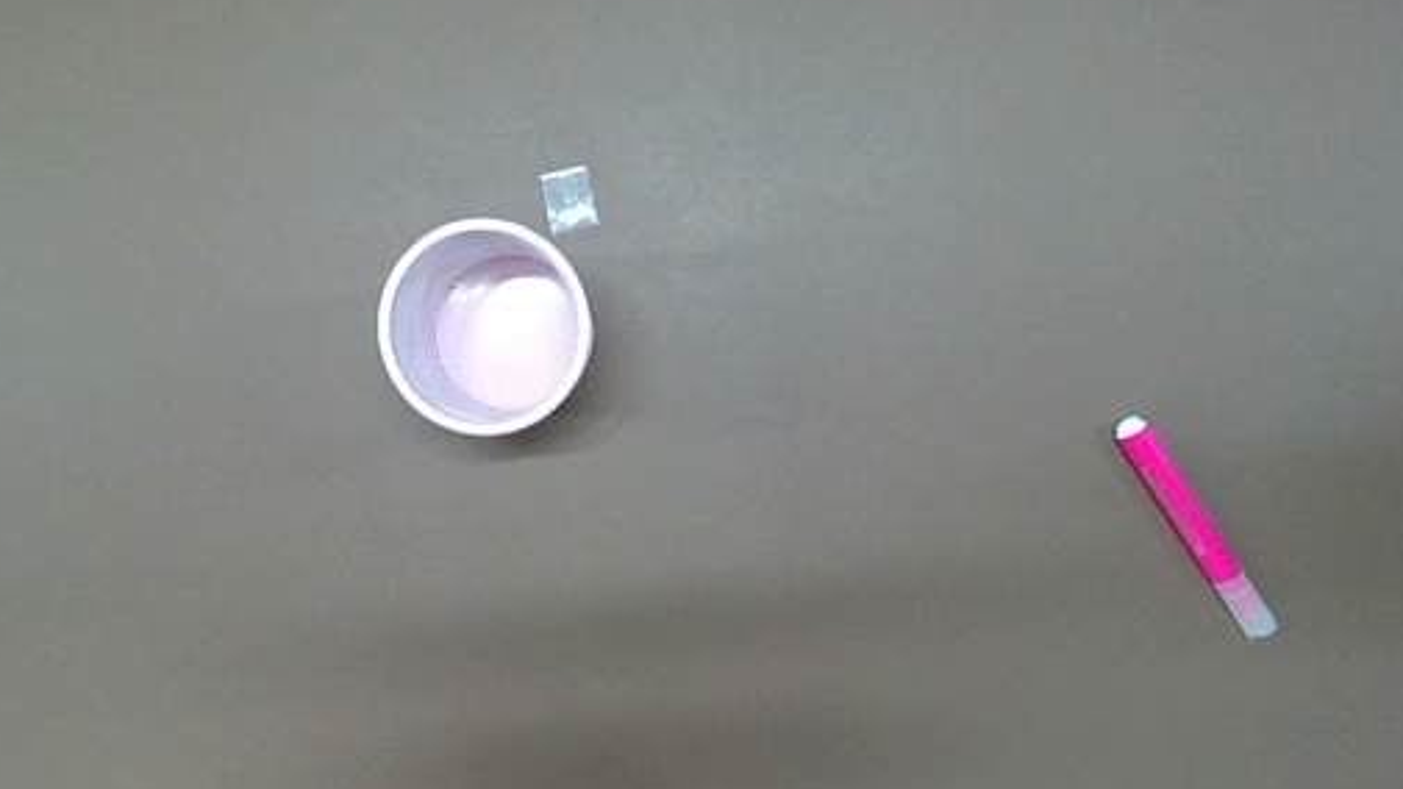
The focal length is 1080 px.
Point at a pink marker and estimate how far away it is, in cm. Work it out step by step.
Position in the image: (1148, 457)
Edges: (1127, 421), (1263, 635)
Apparent span = sqrt((1263 - 1127)**2 + (635 - 421)**2) = 254 px
True span ~ 13.4 cm
Depth = focal length * true span / apparent span = 1080 * 13.4 / 254 = 57.0 cm
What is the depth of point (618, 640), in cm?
57.1
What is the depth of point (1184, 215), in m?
0.520
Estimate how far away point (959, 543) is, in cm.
55.2
